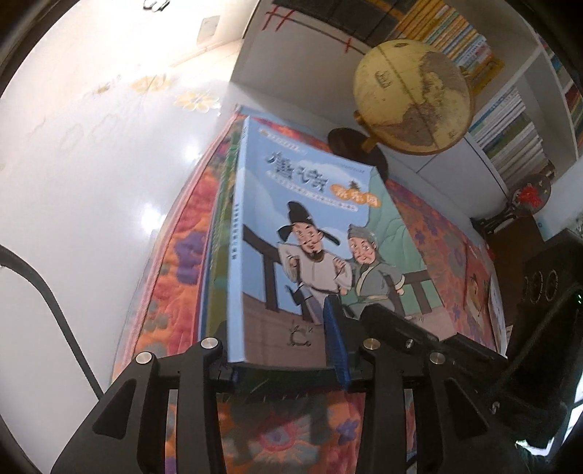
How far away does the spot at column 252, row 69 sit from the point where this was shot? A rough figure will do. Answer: Around 34 cm.
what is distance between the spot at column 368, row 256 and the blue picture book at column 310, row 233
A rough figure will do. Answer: 5 cm or so.
